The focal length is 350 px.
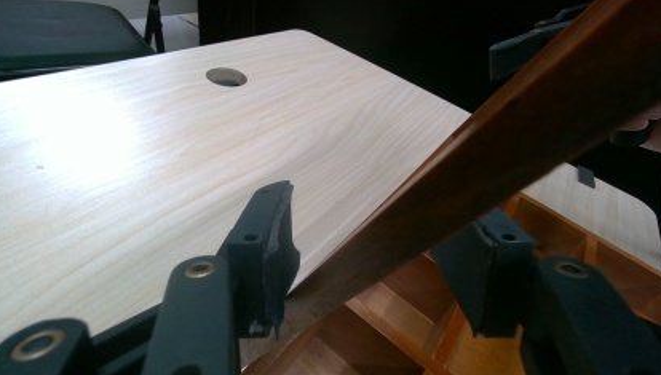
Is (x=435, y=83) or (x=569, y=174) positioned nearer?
(x=569, y=174)

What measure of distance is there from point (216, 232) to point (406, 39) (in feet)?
3.110

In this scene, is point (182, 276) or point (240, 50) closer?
point (182, 276)

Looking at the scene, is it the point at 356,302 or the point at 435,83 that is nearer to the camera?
the point at 356,302

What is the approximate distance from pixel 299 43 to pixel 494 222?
558 millimetres

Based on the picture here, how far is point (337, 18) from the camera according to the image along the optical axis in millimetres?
1162

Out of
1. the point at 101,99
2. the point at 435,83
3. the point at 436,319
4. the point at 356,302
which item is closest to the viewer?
the point at 356,302

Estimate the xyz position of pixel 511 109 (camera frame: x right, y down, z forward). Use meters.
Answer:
(0.022, -0.009, 0.042)

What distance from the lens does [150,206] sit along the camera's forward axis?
0.257 metres

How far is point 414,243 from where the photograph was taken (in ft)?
0.199

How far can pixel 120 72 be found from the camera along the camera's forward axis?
15.01 inches

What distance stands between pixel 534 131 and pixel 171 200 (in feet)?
0.888

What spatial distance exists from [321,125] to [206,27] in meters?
1.219

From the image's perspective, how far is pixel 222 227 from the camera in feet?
0.853

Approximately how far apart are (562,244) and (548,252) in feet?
0.041

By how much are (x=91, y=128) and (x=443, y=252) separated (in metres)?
0.332

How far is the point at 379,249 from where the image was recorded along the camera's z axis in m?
0.065

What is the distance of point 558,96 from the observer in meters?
0.038

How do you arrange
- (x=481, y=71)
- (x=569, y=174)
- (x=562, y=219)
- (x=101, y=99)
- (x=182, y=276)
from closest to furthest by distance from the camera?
(x=182, y=276) < (x=562, y=219) < (x=101, y=99) < (x=569, y=174) < (x=481, y=71)

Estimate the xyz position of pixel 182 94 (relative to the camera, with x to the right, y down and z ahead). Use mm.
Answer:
(-164, -103, 379)

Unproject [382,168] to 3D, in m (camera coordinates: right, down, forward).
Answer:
(0.055, -0.020, 0.366)

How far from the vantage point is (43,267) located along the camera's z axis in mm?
206

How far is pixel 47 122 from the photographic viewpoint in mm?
297
